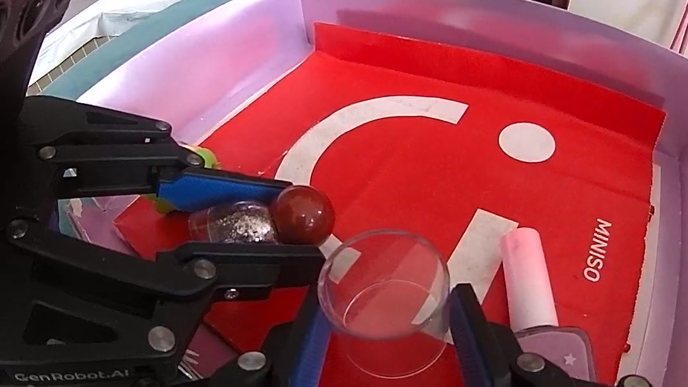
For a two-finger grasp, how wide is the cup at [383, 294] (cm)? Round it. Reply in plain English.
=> To grasp the cup at [383, 294], the gripper must open about 4cm.
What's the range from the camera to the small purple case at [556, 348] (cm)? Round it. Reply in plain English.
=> Measured from the camera, the small purple case at [556, 348] is 10cm away.
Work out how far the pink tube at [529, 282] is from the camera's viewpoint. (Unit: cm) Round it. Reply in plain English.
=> From the viewpoint of this photo, the pink tube at [529, 282] is 12cm away.
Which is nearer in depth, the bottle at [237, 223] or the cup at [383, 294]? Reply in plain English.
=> Of the bottle at [237, 223] and the cup at [383, 294], the camera is closer to the cup.
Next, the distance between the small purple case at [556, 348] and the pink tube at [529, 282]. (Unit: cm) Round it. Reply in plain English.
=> The small purple case at [556, 348] and the pink tube at [529, 282] are 3cm apart.
